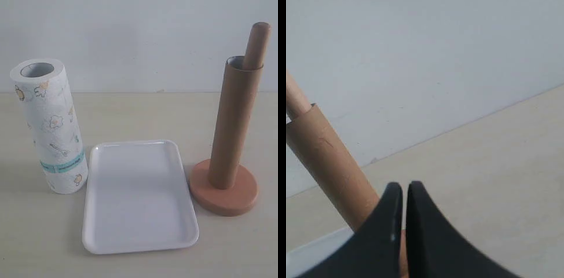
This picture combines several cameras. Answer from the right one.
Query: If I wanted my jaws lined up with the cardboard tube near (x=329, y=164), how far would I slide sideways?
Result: left 3.2 in
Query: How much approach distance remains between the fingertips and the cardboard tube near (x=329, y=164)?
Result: 6.9 in
